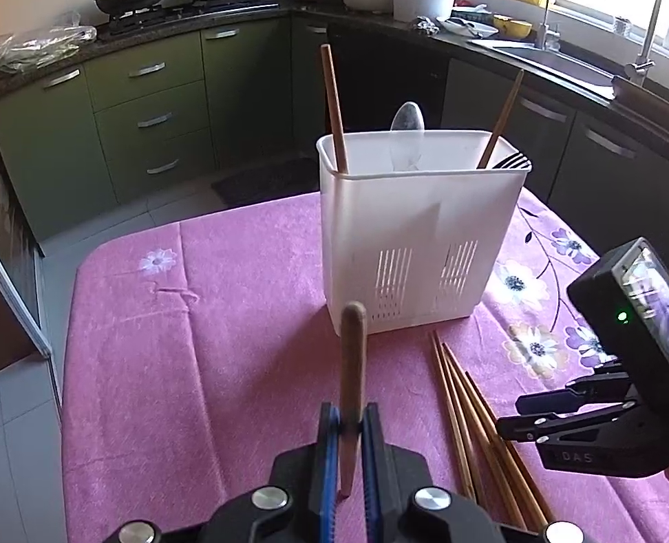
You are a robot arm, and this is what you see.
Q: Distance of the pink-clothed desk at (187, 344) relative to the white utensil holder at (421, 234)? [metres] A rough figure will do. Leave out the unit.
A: 0.22
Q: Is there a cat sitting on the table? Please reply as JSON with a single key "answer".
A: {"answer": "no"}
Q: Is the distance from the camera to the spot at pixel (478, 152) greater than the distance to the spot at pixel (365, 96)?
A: No
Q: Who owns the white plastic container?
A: I can't tell from the photo who owns it.
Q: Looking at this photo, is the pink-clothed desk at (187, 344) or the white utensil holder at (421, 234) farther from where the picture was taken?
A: pink-clothed desk
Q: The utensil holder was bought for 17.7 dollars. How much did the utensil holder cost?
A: It cost 17.7 dollars.
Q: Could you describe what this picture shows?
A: In a kitchen with green cabinets, black grippers reach over a table with a pink flowered cloth, where a white container holds utensils and several wooden sticks lie beside it.
